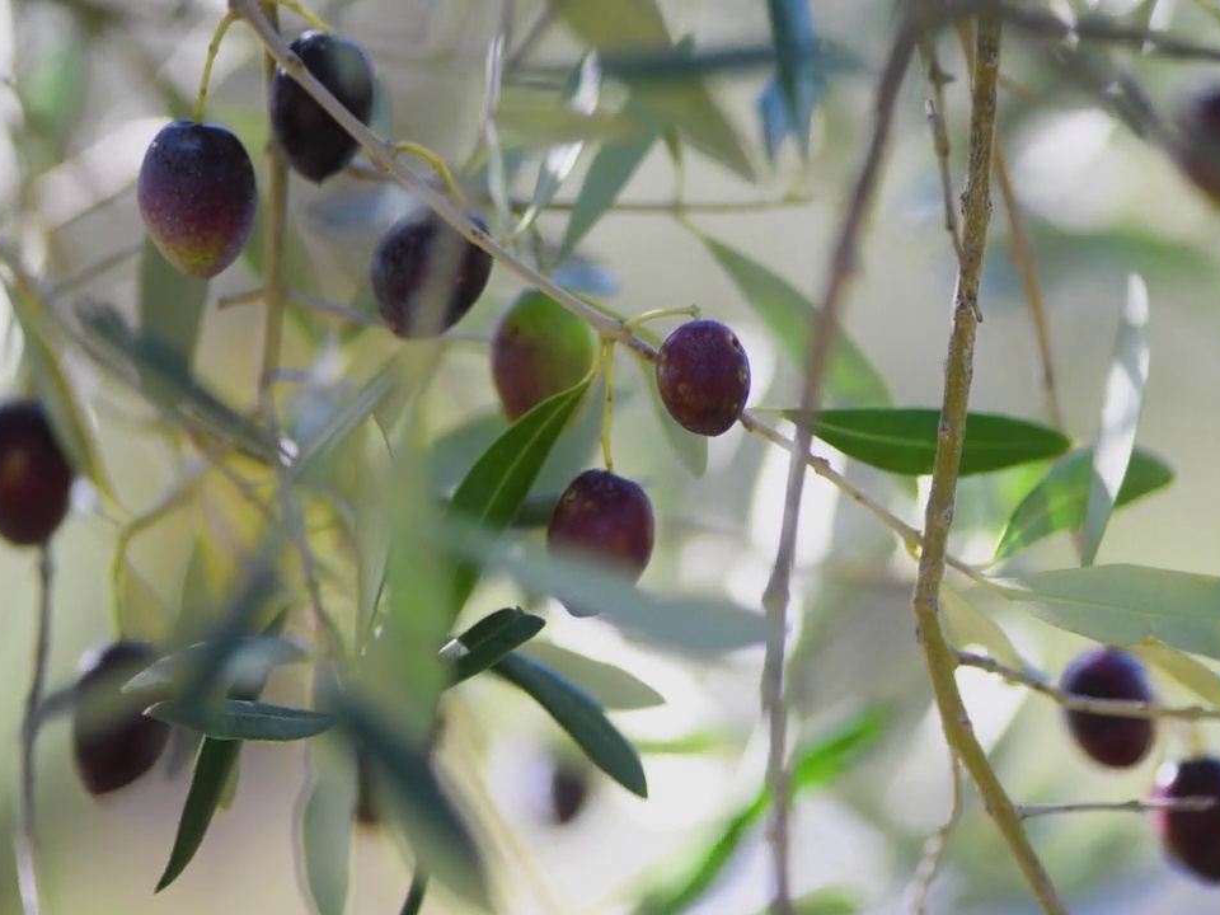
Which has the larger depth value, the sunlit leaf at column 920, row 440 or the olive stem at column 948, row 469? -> The sunlit leaf
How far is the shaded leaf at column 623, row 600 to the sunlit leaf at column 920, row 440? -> 107 mm
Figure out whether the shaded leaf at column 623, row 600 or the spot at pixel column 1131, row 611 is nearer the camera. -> The shaded leaf at column 623, row 600
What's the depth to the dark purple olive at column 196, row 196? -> 337 mm
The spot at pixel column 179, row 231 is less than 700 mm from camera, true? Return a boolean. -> True
